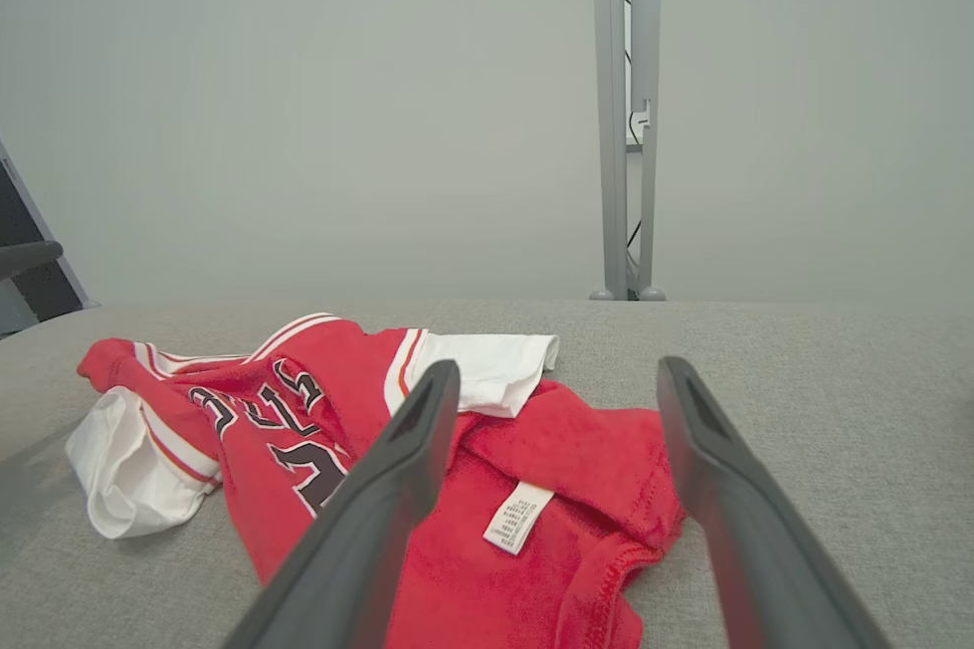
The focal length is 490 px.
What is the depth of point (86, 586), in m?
0.21
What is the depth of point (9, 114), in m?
0.72
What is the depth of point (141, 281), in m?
0.85
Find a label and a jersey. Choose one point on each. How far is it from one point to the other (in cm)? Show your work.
Label: pixel (516, 516), depth ~ 20.9 cm
Jersey: pixel (572, 441), depth ~ 22.5 cm
Offset across the image ~ 3.7 cm
Depth offset = 22.5 - 20.9 = 1.6 cm
Straight-line distance = sqrt(offset across the image**2 + depth offset**2) = sqrt(3.7**2 + 1.6**2) = 4.0 cm
